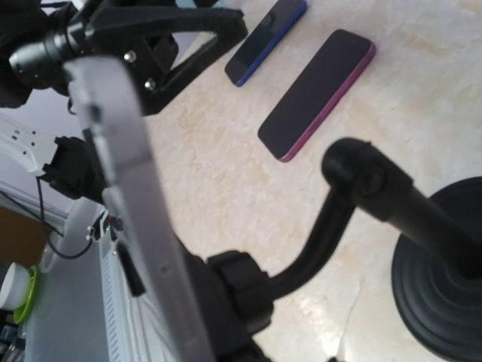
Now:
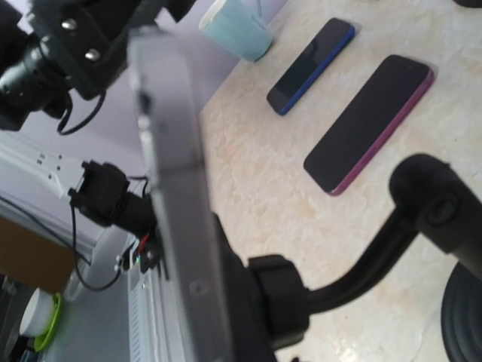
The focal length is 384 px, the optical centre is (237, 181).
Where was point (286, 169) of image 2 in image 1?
[242, 138]
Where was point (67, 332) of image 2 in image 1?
[44, 303]
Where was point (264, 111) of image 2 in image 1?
[223, 82]
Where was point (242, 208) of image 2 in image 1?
[203, 175]
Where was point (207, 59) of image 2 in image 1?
hidden
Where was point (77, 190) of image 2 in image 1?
[49, 164]
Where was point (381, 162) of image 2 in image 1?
[326, 130]
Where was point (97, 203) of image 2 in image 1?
[66, 176]
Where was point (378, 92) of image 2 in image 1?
[325, 65]
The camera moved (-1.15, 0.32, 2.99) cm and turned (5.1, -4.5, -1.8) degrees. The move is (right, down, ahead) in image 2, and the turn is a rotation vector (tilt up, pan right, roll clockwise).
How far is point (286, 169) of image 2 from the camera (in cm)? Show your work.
Match in image 1: (242, 138)
Lens distortion: small
With the camera's turn undone = (242, 138) rotated by (-5.1, 4.5, 1.8) degrees = (273, 173)
Parallax in x = 273 - 286 = -13 px
Pixels from centre = 273 - 237 = 36 px
Depth = (focal length × move right - pixels from centre × move ahead) / parallax = (384 × (-1.15) - 36 × 2.99) / (-13) = (-441.6 - 107.64) / (-13) = -549.24 / (-13) = 42.2 cm
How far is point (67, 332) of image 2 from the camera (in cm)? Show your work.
Match in image 1: (44, 303)
Lens distortion: too large to triangulate
Depth by eye ≈ 74.2 cm
